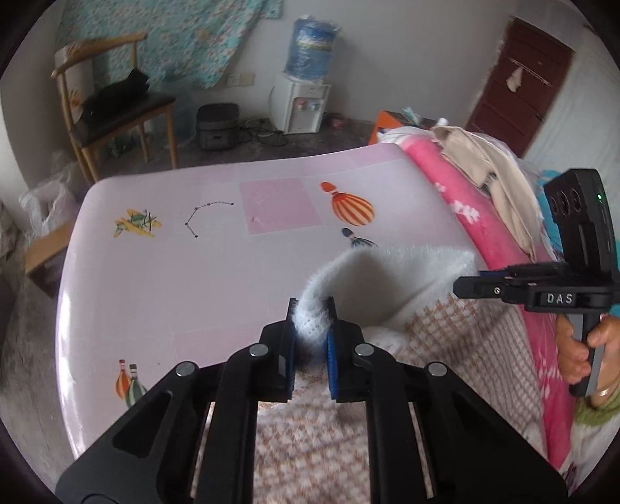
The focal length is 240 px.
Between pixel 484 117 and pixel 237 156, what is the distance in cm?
246.8

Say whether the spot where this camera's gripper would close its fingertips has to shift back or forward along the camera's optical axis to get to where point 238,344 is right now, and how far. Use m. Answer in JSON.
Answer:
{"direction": "forward", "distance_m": 0.066}

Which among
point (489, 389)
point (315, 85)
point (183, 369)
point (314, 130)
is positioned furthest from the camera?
point (314, 130)

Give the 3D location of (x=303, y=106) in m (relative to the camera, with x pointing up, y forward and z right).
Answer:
(0.812, 1.192, -0.044)

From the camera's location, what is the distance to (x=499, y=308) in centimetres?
23.2

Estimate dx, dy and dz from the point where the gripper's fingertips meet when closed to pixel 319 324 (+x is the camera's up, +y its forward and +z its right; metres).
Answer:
(0.002, -0.032, 0.004)

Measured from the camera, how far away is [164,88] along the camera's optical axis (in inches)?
33.75

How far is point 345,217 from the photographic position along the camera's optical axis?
32.0cm

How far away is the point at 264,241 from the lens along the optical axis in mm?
271

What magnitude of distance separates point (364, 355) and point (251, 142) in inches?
52.86

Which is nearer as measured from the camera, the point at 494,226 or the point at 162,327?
the point at 162,327

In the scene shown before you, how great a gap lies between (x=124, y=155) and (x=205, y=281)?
1.315 metres

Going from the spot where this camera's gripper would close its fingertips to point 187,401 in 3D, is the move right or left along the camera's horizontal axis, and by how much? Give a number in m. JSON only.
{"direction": "left", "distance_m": 0.037}

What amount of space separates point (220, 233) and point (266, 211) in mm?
67

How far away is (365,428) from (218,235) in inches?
9.86

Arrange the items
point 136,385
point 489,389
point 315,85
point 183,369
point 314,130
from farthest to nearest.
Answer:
point 314,130
point 315,85
point 489,389
point 136,385
point 183,369

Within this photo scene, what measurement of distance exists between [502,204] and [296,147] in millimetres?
1132

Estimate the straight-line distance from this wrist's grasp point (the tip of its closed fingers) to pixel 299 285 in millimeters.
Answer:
118

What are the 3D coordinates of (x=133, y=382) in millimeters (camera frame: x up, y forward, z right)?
(-121, 144, -161)

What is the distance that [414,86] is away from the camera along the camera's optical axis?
4.854 feet

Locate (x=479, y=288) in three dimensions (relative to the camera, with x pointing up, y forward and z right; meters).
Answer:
(-0.030, 0.142, 0.123)

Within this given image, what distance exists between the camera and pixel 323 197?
335 mm

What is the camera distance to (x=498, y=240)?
0.316 m

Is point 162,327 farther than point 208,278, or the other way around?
point 208,278

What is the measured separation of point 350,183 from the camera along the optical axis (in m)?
0.360

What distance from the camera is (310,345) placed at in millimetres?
98
